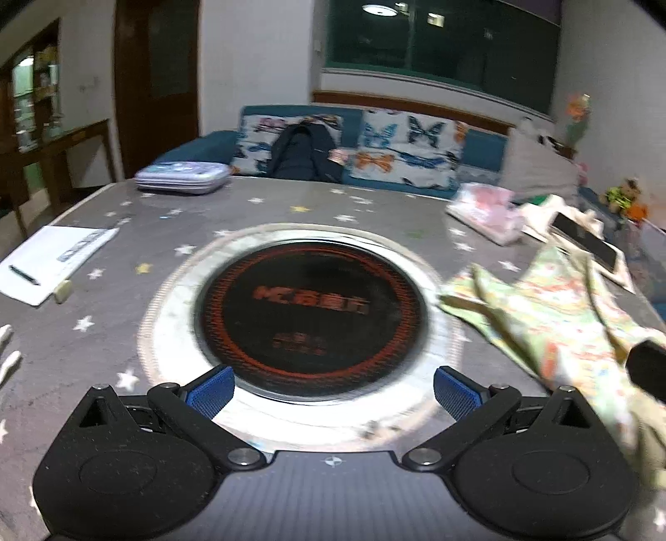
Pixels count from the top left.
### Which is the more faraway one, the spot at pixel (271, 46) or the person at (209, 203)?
Person not visible

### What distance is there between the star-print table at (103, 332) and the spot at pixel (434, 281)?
0.36 m

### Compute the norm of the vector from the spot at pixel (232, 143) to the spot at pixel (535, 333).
1.77 m

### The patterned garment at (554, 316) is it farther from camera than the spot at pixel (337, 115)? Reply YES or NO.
NO

